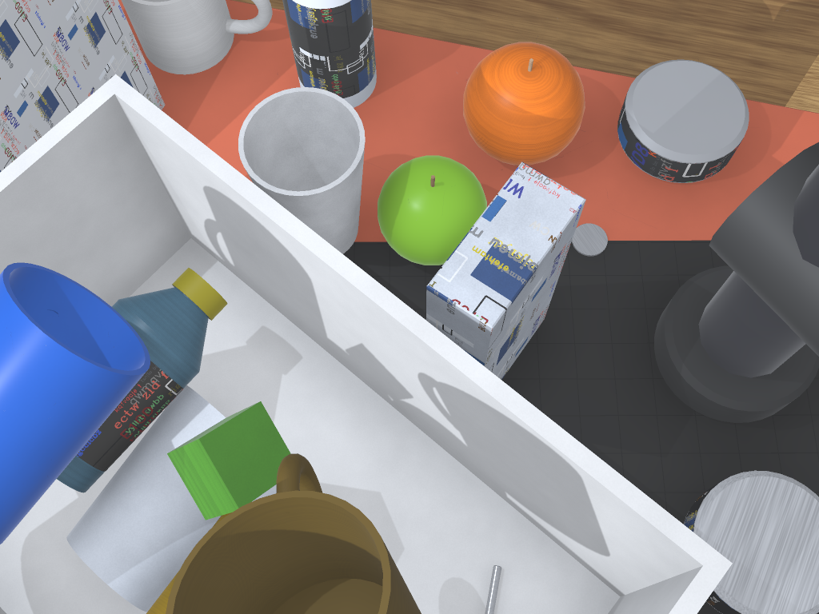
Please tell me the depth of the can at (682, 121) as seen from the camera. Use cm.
61 centimeters.
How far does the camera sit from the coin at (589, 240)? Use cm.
62 centimeters.
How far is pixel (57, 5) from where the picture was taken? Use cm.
51 centimeters.
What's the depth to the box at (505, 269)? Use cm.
43 centimeters.
